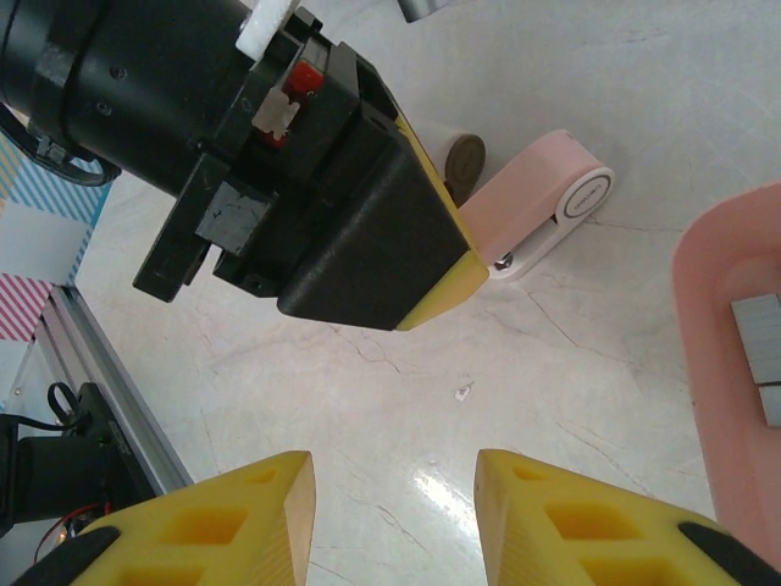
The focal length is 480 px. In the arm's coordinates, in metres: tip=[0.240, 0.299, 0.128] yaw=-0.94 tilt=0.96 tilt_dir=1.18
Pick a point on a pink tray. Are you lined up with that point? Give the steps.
Pink tray: pixel (727, 256)
Where the gripper would land, going straight down: (577, 461)
Error right in the picture ≈ 0.061 m
Error up in the picture ≈ 0.062 m
Picture right, in the arm's axes = (cos(yaw), sin(yaw)) = (cos(-0.94), sin(-0.94)) = (0.590, -0.808)
Picture up, in the arm's axes = (-sin(yaw), cos(yaw)) = (0.808, 0.590)
Move = error right × picture right + error up × picture up = 0.061 × (0.590, -0.808) + 0.062 × (0.808, 0.590) = (0.086, -0.013) m
New position = tip + move = (0.240, 0.299) + (0.086, -0.013) = (0.326, 0.286) m
Distance to move = √(0.086² + (-0.013)²) = 0.087 m
Lined up (within 0.02 m)? 0.087 ≥ 0.02, so no
